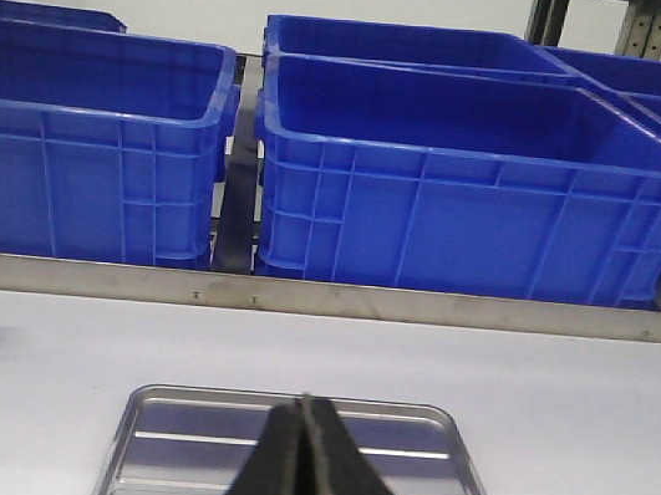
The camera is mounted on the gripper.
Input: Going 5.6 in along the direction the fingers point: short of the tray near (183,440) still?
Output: Yes.
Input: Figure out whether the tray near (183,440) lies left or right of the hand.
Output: Left.
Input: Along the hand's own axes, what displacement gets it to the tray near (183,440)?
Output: 3.0 in to the left, 6.8 in down and 9.8 in forward.
